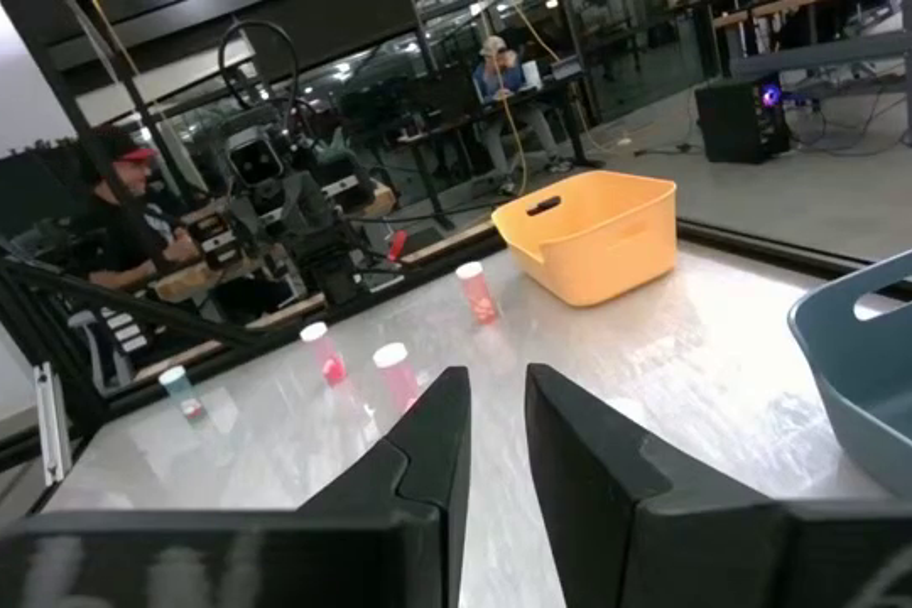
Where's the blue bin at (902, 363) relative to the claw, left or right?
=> right
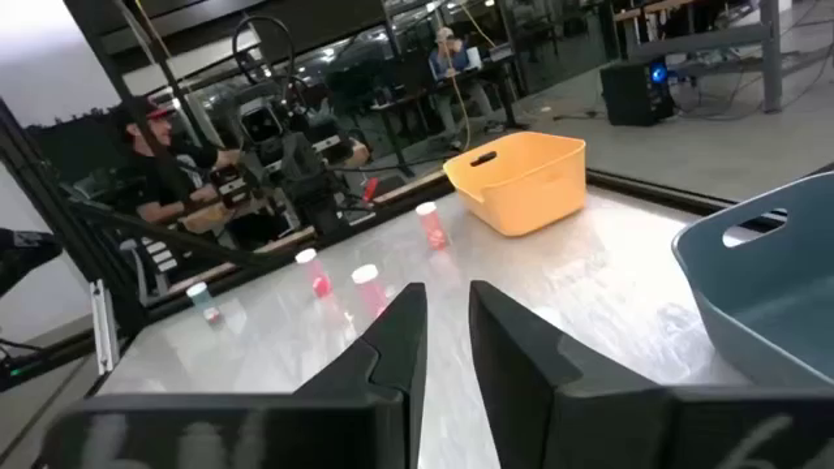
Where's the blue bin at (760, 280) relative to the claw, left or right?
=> right
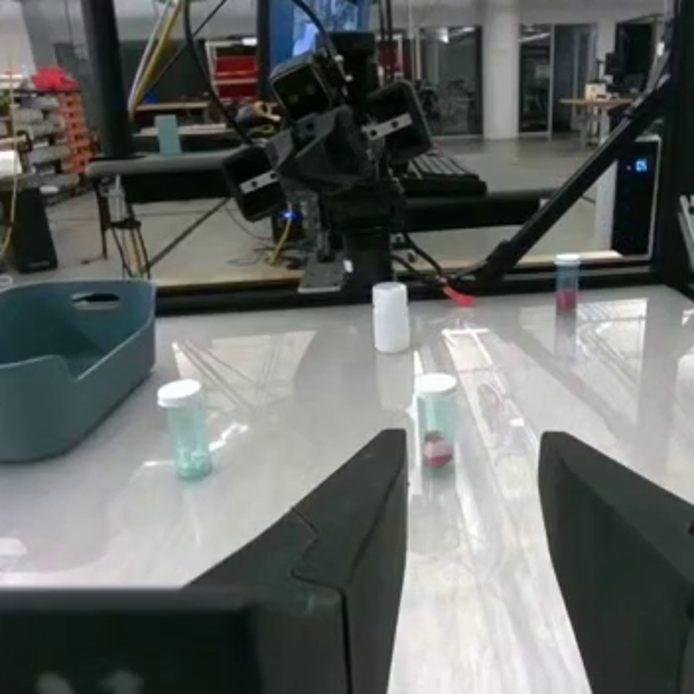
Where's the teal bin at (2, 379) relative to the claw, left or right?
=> left
